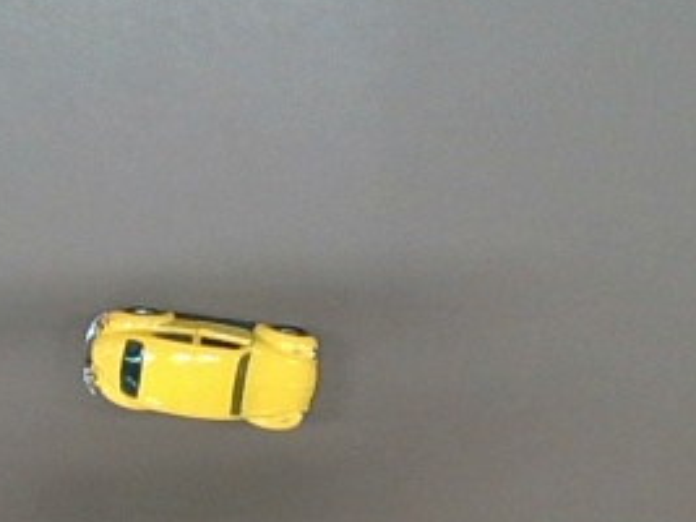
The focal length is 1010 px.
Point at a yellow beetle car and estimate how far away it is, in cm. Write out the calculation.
Pixel: (188, 366)
Opposite edges: (87, 354), (317, 381)
Size in pixels = √((317 − 87)² + (381 − 354)²) = 232 px
True size ≈ 10.7 cm
Distance = focal length × true size ÷ size in pixels = 1010 × 10.7 ÷ 232 = 46.6 cm
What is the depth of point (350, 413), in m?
0.499
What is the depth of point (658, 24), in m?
0.448
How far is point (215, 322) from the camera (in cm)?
47.8
